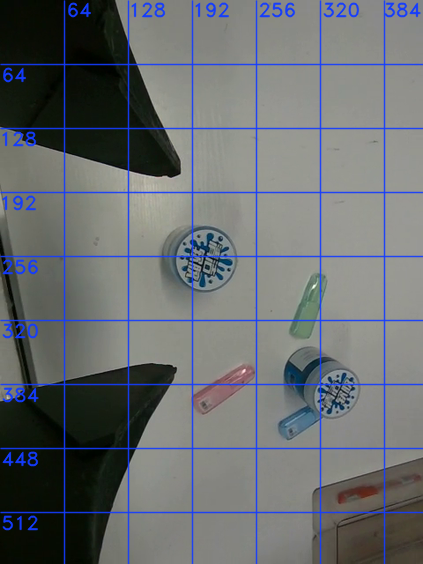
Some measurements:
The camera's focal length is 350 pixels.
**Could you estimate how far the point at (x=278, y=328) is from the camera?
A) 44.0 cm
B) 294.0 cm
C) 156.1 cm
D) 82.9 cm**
A) 44.0 cm

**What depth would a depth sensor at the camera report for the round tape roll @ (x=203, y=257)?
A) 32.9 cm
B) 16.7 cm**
A) 32.9 cm

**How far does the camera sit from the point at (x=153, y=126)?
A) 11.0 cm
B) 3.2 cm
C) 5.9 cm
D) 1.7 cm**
A) 11.0 cm

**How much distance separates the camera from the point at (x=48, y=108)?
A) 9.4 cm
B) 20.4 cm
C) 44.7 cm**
A) 9.4 cm

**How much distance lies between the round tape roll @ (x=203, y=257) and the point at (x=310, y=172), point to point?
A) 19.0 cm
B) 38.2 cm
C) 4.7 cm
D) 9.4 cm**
A) 19.0 cm

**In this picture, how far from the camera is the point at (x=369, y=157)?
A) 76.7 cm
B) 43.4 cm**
B) 43.4 cm

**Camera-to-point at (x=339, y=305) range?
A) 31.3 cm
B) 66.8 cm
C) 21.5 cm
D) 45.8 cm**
D) 45.8 cm

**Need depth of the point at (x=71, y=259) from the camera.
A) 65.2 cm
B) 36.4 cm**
B) 36.4 cm

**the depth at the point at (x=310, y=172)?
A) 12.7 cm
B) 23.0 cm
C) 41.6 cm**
C) 41.6 cm

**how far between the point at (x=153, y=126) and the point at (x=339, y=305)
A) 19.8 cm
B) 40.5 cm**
B) 40.5 cm

